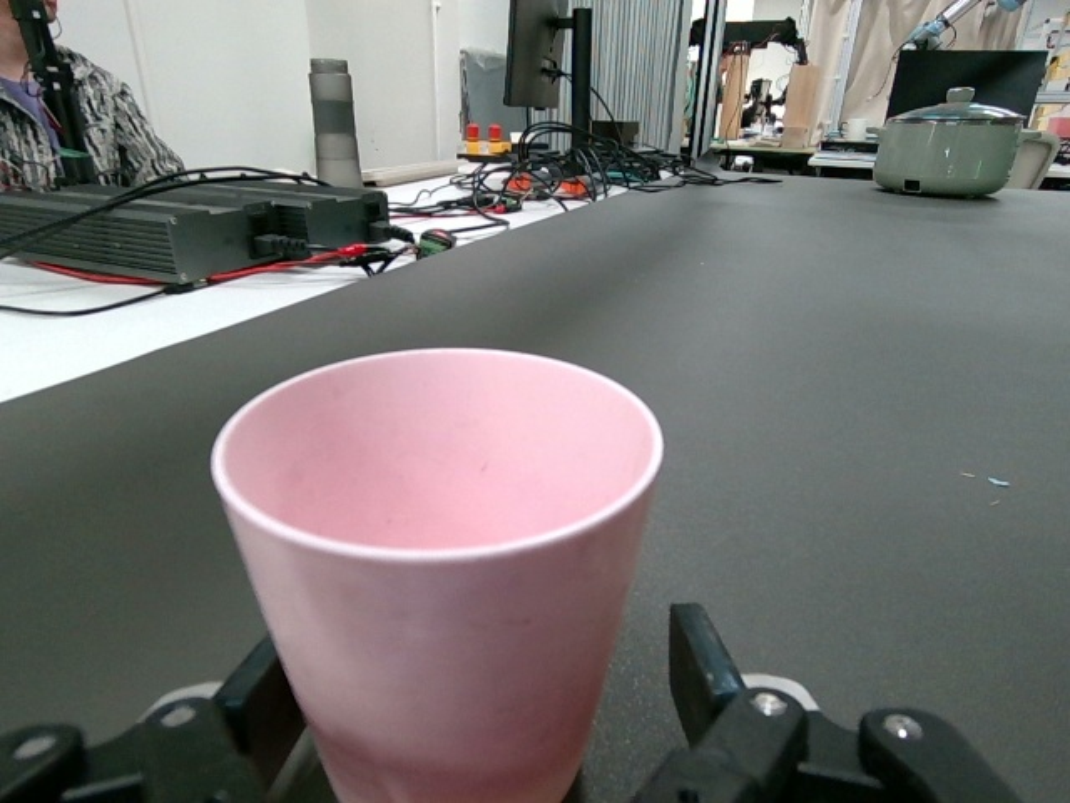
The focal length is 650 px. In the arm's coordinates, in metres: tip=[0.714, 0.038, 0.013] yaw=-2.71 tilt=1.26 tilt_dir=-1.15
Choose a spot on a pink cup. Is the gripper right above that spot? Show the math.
Pink cup: pixel (437, 509)
Spot straight below the gripper: (499, 653)
Error right in the image: about -0.014 m
Error up in the image: about 0.003 m
Image right, in the arm's axes = (cos(yaw), sin(yaw)) = (cos(-2.71), sin(-2.71)) = (-0.908, -0.418)
Image up, in the arm's axes = (-sin(yaw), cos(yaw)) = (0.418, -0.908)
Move = error right * image right + error up * image up = -0.014 * (-0.908, -0.418) + 0.003 * (0.418, -0.908) = (0.014, 0.003) m
New position = tip + move = (0.714, 0.038) + (0.014, 0.003) = (0.728, 0.041) m
Length of the move = sqrt(0.014^2 + 0.003^2) = 0.014 m
Lined up (within 0.02 m)? 0.014 < 0.02, so yes
